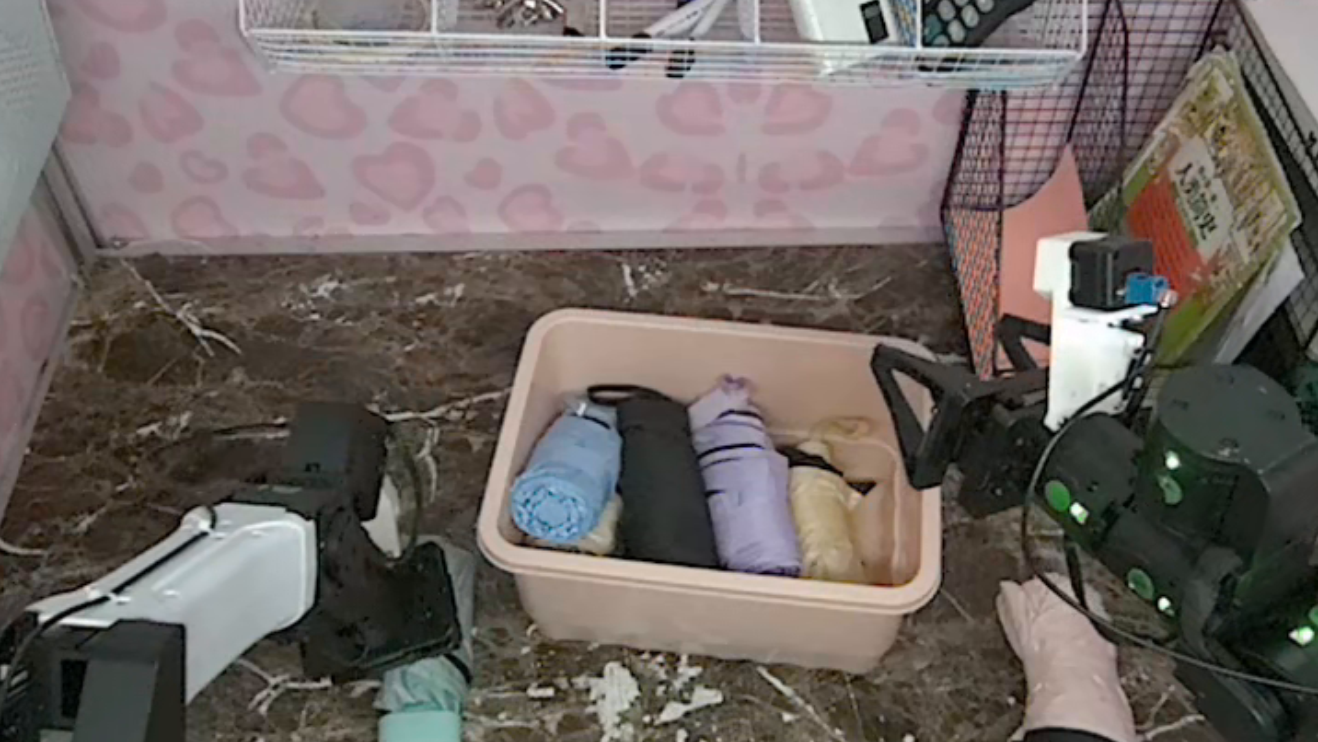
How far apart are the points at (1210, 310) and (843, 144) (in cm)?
35.0
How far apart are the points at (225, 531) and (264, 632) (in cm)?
5.2
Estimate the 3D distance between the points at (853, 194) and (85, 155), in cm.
67.4
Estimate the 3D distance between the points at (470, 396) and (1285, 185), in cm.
63.6
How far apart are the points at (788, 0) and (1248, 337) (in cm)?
41.8
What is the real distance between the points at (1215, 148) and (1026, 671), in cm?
42.1
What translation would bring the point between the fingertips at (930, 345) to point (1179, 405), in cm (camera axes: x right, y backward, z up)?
7.0, 17.9, -2.7
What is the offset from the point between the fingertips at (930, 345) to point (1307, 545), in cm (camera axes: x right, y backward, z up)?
13.2, 16.3, -8.8
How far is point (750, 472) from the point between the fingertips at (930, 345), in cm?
23.7
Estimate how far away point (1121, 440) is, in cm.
65.9
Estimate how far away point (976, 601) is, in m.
1.001
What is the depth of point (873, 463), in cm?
103.6
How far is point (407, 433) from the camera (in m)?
1.105
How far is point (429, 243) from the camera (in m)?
1.251
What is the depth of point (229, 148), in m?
1.194
